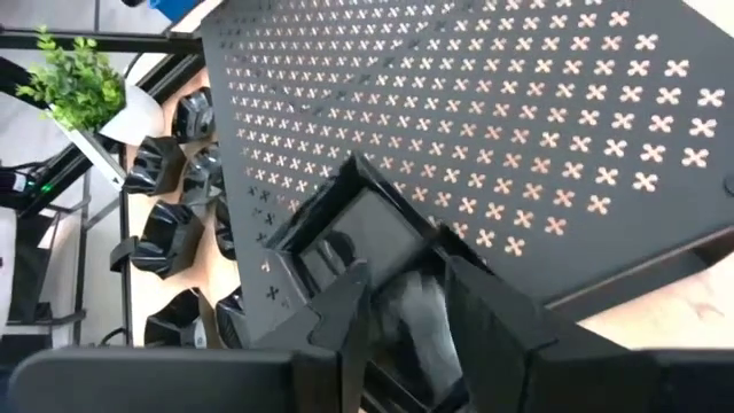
Input: Ignoring left-right and up-down, how far ahead of the fingers along the gripper's pointing direction is the square glossy black mini plate at <345, 224>? A rough figure will do.
Output: About 6 cm
Input: From the wrist camera view, is the square glossy black mini plate at <345, 224> on the gripper's left side? True or false?
Output: True
